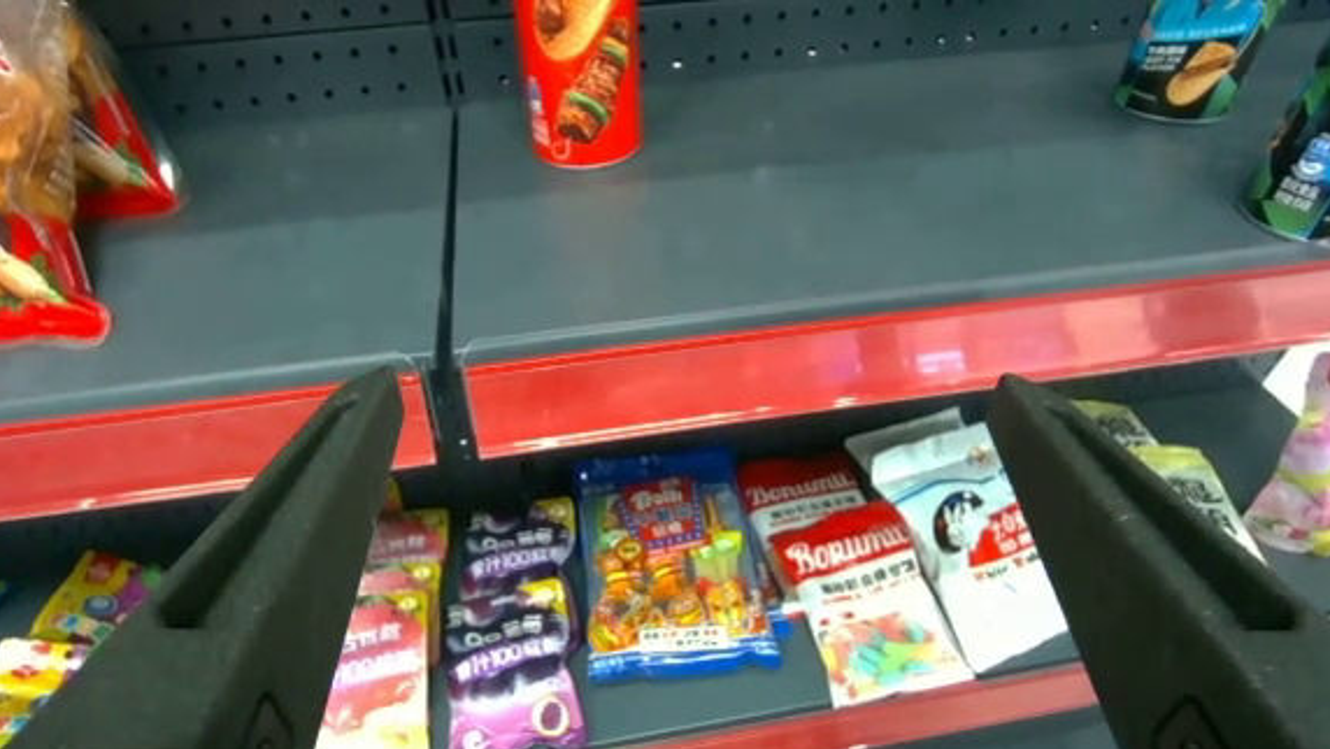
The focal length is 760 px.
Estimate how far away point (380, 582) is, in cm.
68.4
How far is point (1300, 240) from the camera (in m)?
0.36
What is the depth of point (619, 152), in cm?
44.8
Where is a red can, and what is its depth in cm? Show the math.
Position in the image: (580, 105)
Endpoints: (525, 85), (638, 80)
Size in pixels = sqrt((638 - 525)^2 + (85 - 80)^2) = 113 px
Real size ≈ 6.3 cm
Distance from the camera = focal length * real size / size in pixels = 760 * 6.3 / 113 = 42.4 cm
